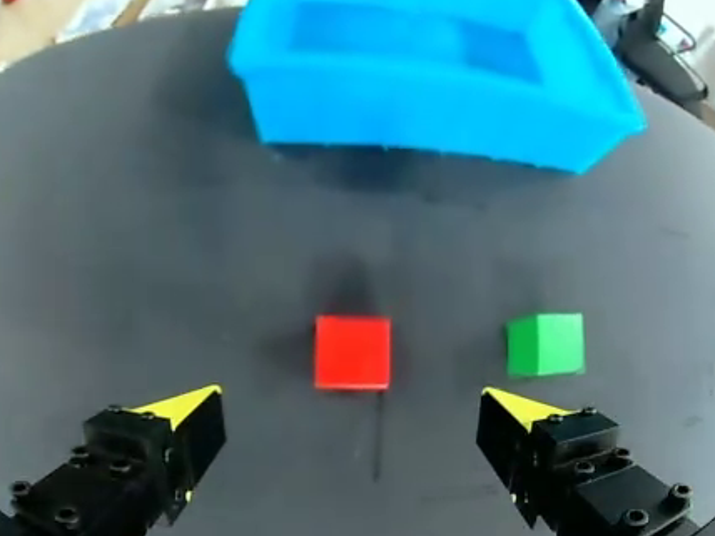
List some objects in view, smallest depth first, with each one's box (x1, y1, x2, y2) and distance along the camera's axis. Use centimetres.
- red cube: [314, 316, 391, 391], 14.0 cm
- green cube: [506, 314, 585, 377], 14.7 cm

